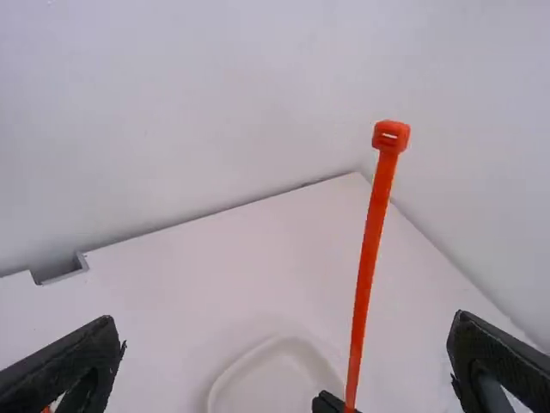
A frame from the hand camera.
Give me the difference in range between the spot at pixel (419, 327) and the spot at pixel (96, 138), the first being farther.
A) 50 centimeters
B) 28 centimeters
B
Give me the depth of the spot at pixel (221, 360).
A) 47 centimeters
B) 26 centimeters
A
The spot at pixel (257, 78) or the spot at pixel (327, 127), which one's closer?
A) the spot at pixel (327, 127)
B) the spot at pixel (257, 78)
B
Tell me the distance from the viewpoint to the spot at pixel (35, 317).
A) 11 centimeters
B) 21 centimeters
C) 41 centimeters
C
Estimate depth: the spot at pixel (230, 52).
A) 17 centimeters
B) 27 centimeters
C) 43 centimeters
C
